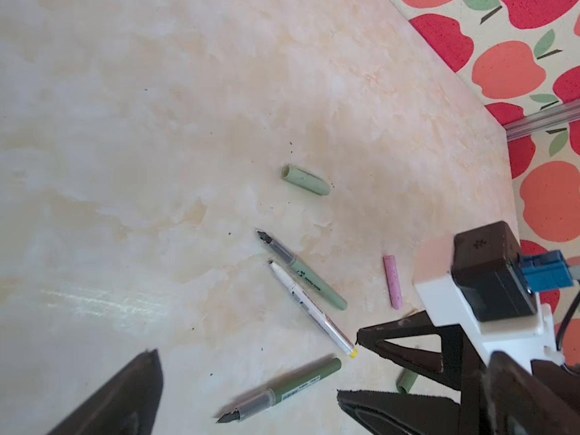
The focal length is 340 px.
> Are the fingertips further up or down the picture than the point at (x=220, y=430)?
up
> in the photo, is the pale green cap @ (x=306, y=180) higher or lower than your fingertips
higher
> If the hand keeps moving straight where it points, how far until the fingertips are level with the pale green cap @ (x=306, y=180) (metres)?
0.241
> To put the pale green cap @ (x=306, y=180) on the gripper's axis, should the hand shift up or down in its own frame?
down
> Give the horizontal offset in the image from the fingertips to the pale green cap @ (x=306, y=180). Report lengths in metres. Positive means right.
-0.013
